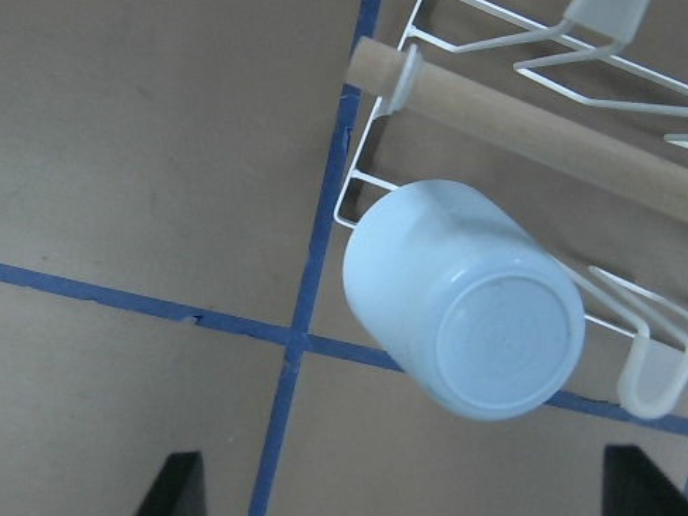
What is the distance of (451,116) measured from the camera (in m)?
0.174

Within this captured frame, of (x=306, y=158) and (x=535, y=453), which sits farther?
(x=535, y=453)

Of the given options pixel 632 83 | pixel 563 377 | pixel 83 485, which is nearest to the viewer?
pixel 563 377

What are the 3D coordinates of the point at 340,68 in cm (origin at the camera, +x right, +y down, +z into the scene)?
(-0.2, -10.0, 34.0)

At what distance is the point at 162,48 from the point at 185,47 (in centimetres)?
1.2

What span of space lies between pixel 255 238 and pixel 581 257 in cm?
17.7

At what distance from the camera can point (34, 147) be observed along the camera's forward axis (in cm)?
35.3

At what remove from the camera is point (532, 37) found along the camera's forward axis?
1.089 feet

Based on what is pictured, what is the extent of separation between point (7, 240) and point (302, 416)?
190 millimetres

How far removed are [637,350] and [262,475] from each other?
245 mm

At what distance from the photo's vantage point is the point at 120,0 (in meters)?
0.338

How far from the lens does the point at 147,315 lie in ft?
1.208

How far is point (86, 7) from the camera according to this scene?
33.9 cm

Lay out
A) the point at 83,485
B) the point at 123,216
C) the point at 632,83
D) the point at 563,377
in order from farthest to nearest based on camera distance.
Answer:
the point at 83,485 → the point at 123,216 → the point at 632,83 → the point at 563,377

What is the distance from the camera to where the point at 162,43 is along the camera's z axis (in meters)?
0.341

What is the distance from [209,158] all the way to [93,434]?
173 mm

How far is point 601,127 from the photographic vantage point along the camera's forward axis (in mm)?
341

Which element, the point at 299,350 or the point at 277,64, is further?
the point at 299,350

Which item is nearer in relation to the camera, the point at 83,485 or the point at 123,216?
the point at 123,216

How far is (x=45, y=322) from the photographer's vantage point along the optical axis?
1.217 feet

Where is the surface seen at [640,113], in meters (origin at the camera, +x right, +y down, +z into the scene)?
(0.155, -0.076, 0.338)

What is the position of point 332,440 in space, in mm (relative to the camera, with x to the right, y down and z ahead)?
(-7, 103, 378)

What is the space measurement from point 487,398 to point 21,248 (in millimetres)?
277
